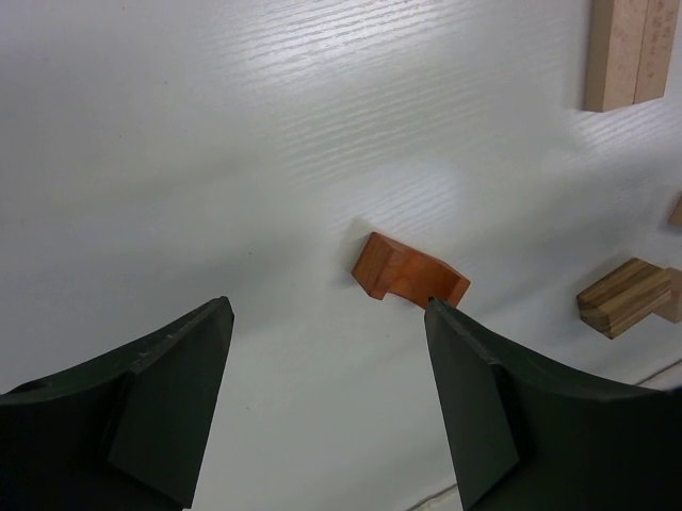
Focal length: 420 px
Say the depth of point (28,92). 0.166 m
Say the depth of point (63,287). 0.198 m
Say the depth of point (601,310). 0.307 m
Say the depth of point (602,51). 0.238 m
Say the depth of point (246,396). 0.258 m
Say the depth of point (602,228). 0.306 m
